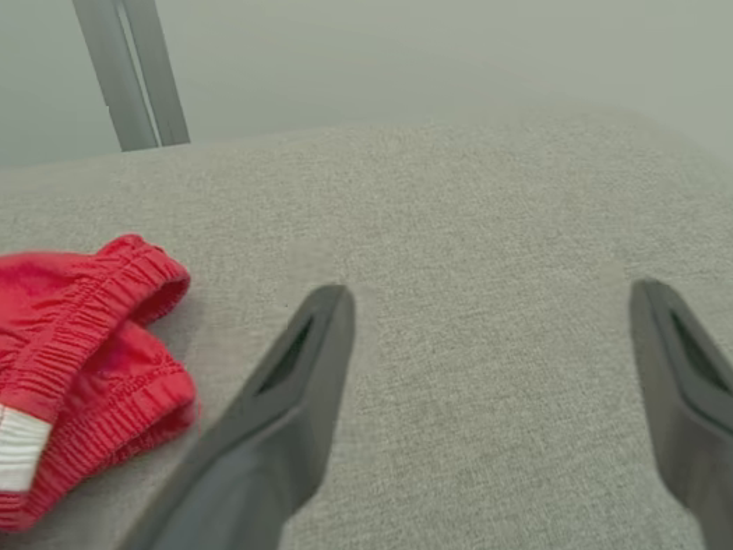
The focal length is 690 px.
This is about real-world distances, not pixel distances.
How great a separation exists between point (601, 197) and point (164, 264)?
0.243 metres

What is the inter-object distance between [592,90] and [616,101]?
0.038 m

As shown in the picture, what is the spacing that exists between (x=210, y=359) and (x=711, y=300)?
0.223m

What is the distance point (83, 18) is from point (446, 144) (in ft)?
1.509

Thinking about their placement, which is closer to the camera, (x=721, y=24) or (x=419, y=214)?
(x=419, y=214)

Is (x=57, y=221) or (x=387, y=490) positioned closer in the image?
(x=387, y=490)

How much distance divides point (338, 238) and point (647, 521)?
0.206 m

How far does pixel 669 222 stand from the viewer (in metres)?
0.361

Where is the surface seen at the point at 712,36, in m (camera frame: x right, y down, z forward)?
(0.433, -0.299, 0.798)

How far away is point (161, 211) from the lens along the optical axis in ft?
1.313

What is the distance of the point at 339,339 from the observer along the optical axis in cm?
10.1

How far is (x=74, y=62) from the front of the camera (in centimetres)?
74.5

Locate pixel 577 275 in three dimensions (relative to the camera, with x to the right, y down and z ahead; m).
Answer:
(0.102, 0.001, 0.323)

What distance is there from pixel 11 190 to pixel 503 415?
1.127 feet

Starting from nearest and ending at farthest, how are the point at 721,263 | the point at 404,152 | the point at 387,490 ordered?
the point at 387,490 < the point at 721,263 < the point at 404,152

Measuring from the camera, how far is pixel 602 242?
1.141 feet

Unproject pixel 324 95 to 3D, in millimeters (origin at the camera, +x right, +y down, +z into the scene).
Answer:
(-47, -208, 802)

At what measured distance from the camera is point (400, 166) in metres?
0.434

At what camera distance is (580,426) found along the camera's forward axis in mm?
249

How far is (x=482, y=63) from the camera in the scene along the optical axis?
0.794 meters

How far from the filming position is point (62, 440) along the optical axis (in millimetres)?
230

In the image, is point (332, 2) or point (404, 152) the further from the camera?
point (332, 2)

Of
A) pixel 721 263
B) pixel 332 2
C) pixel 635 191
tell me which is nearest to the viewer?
pixel 721 263
